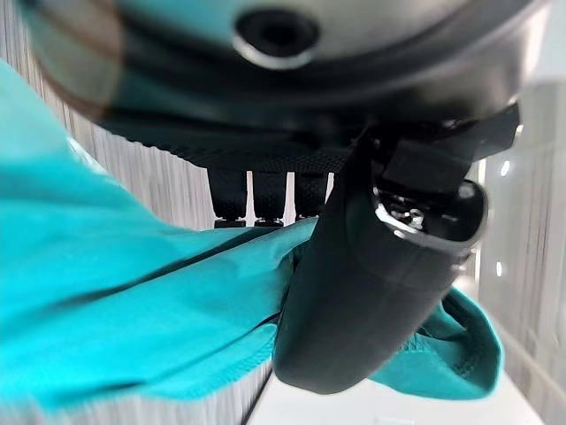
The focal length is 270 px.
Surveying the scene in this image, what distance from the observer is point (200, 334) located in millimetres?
96

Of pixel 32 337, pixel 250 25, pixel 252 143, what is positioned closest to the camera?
pixel 250 25

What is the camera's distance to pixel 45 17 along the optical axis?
48 mm

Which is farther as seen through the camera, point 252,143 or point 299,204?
point 299,204

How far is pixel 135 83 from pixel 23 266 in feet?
0.292

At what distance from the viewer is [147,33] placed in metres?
0.045

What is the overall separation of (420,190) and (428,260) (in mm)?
17

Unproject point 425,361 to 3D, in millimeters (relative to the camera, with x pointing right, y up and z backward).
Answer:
(49, -52, -100)

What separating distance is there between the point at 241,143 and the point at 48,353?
0.101 meters

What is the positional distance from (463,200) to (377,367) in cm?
5.4

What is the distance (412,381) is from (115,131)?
0.129 metres

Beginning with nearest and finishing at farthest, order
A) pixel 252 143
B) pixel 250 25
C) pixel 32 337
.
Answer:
pixel 250 25 → pixel 252 143 → pixel 32 337

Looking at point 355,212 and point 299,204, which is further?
point 299,204

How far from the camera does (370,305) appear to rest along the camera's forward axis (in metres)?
0.065

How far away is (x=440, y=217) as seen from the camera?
0.063 metres

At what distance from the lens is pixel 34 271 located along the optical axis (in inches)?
3.74

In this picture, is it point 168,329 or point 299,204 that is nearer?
point 168,329

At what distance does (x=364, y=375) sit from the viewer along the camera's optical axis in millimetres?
83

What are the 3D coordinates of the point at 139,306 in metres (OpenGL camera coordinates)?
(-0.056, -0.030, -0.096)

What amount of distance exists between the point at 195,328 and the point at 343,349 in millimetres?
53

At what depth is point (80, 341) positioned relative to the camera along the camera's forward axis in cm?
9.4

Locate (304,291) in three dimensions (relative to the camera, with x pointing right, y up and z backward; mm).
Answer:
(2, -19, -76)

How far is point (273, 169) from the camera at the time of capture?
8.9 cm
